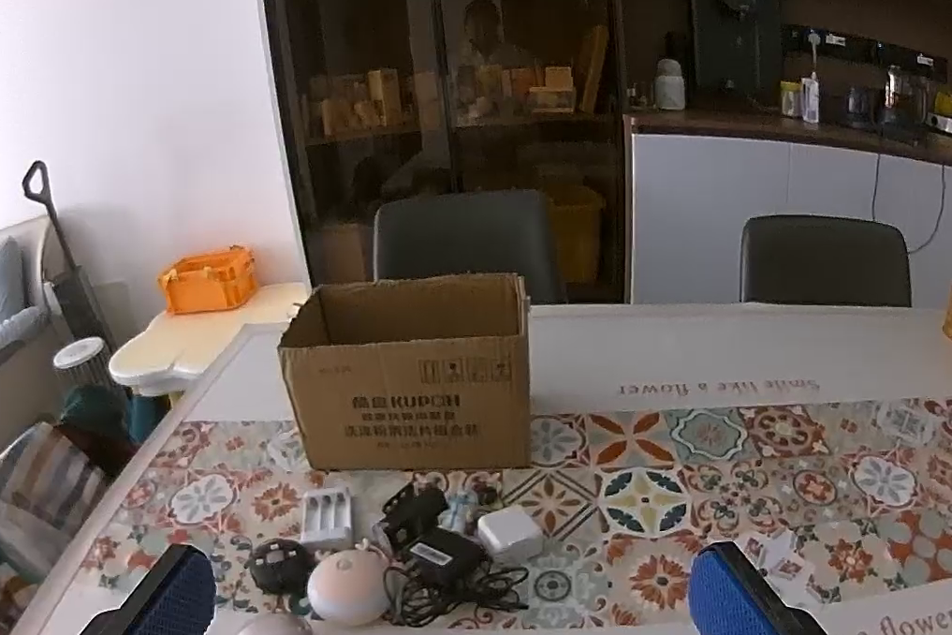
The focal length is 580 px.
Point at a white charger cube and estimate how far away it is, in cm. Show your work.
Pixel: (507, 532)
Edge pixels: (492, 511), (527, 558)
Apparent span = sqrt((527 - 492)**2 + (558 - 511)**2) = 59 px
True span ~ 5.0 cm
Depth = focal length * true span / apparent span = 580 * 5.0 / 59 = 49.2 cm
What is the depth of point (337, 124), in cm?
134.8
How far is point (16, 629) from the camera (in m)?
0.401
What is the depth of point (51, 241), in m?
1.766
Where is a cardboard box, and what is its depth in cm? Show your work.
Pixel: (414, 376)
Edge pixels: (283, 377), (528, 370)
Apparent span = sqrt((528 - 283)**2 + (377 - 370)**2) = 245 px
True span ~ 22.4 cm
Depth = focal length * true span / apparent span = 580 * 22.4 / 245 = 53.0 cm
